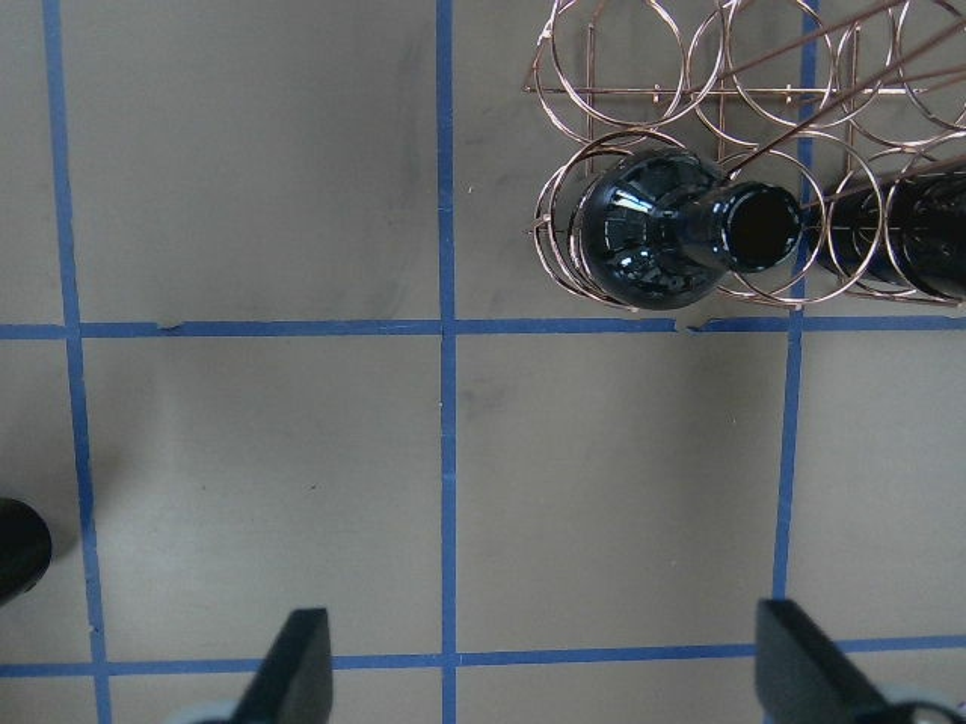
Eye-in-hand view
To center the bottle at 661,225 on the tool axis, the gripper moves 5.7 centimeters to the right and 10.2 centimeters up.
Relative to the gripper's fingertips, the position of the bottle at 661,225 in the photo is higher.
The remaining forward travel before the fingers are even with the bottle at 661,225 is 12.6 centimeters.
